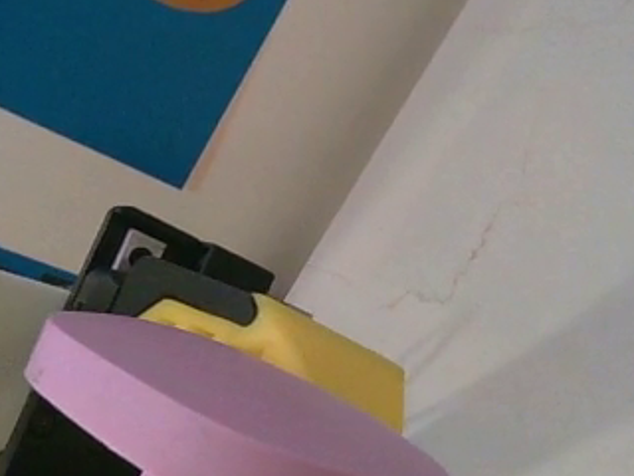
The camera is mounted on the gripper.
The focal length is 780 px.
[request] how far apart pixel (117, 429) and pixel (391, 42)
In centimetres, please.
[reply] around 74.7 centimetres
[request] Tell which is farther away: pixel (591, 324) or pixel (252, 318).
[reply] pixel (591, 324)
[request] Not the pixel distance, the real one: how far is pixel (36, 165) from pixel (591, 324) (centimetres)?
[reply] around 49.6 centimetres
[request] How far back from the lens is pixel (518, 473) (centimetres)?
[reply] around 48.8 centimetres
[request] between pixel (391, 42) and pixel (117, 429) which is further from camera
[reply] pixel (391, 42)
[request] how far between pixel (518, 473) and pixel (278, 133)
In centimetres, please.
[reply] around 42.5 centimetres
